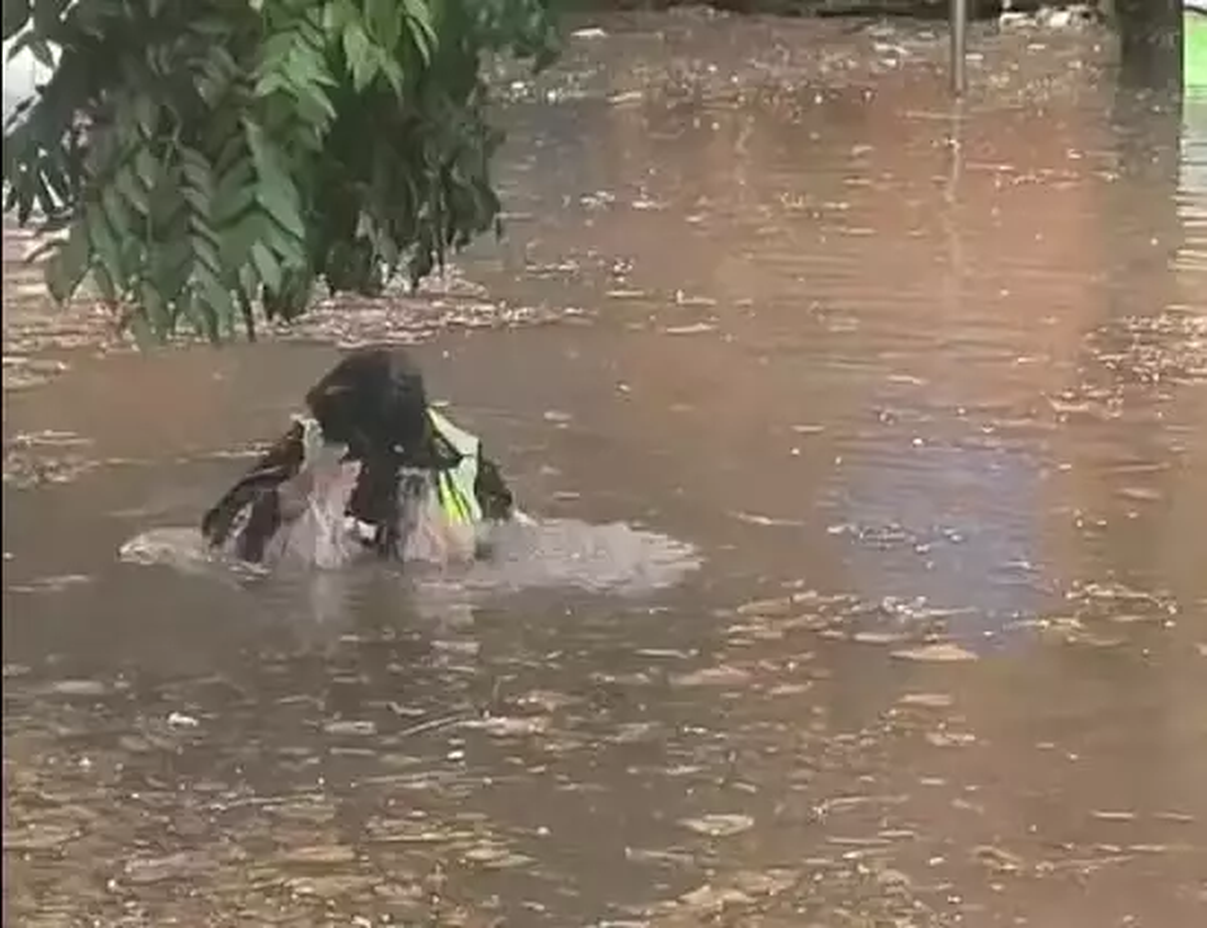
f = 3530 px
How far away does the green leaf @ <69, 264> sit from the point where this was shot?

roughly 4.35 m

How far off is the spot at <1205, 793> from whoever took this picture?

roughly 5.85 m

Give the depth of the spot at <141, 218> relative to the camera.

roughly 4.67 m

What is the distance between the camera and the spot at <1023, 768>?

roughly 5.99 m

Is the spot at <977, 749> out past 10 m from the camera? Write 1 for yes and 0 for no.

0

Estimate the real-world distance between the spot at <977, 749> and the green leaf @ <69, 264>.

roughly 2.27 m

